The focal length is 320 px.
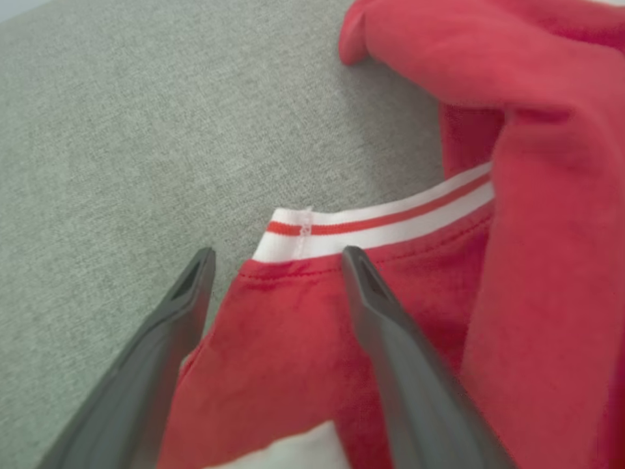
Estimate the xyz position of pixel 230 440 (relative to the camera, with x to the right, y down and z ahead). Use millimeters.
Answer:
(-24, 62, 89)

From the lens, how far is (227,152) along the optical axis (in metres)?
0.130

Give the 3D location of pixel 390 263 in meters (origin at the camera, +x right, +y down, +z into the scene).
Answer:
(0.027, 0.010, 0.113)

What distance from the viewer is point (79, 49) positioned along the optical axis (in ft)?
0.510

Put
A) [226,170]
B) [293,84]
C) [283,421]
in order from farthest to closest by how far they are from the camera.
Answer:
[293,84]
[226,170]
[283,421]

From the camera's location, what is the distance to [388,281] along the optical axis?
0.110 metres

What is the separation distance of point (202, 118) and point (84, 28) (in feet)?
0.349

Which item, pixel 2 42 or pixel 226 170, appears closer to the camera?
pixel 226 170

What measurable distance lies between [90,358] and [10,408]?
32 mm

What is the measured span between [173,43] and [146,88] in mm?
32

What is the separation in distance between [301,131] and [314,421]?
10.9 cm

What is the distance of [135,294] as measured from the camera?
0.345ft

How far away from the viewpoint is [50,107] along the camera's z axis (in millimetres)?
137

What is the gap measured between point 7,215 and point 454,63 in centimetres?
17.5

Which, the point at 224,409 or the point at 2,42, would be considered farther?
the point at 2,42

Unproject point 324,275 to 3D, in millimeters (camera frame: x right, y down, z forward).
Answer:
(4, 14, 111)

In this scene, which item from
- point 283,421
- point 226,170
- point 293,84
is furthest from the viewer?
point 293,84

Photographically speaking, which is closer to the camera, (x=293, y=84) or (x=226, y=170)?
(x=226, y=170)

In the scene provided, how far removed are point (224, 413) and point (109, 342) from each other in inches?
1.85

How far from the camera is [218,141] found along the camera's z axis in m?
0.132

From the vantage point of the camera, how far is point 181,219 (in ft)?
0.384

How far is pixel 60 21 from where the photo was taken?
0.554 feet

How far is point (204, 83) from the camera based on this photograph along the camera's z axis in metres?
0.145
